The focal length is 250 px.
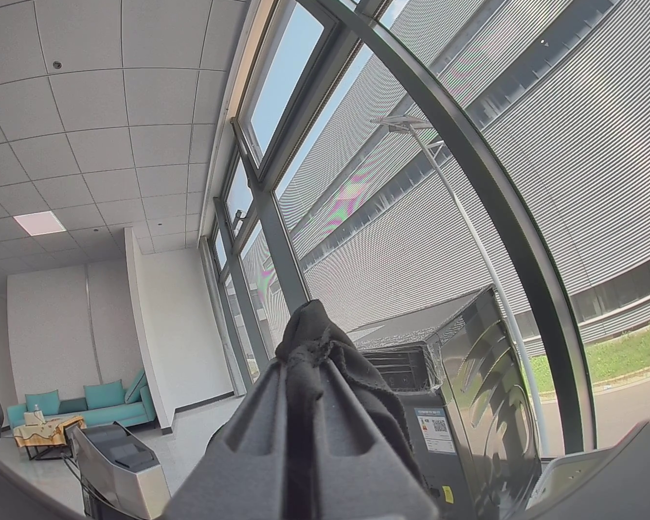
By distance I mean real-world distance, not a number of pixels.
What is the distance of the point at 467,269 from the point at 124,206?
13.119 feet

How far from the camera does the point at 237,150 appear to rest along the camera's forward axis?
8.730 feet

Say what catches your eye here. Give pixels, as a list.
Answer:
- dark grey garment (320, 352)

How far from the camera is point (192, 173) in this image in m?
2.89

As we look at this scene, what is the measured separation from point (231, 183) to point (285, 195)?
1.57 meters

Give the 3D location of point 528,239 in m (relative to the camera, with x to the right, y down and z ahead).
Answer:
(0.544, -0.039, 0.581)

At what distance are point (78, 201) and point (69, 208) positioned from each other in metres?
0.24

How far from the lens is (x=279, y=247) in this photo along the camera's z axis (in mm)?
2019

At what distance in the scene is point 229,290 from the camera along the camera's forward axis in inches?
170.99

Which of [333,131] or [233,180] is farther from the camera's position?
[233,180]

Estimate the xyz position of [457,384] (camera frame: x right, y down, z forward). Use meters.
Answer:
(0.256, 0.243, 0.447)

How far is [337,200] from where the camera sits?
143.2 cm

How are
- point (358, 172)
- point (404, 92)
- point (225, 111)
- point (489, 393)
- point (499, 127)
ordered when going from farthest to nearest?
1. point (225, 111)
2. point (358, 172)
3. point (404, 92)
4. point (499, 127)
5. point (489, 393)

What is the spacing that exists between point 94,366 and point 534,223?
6.10 meters

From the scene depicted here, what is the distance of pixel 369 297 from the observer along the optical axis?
4.361 feet

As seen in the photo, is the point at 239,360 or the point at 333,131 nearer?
the point at 333,131

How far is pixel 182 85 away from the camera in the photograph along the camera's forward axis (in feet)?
5.45

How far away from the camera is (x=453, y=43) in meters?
0.67
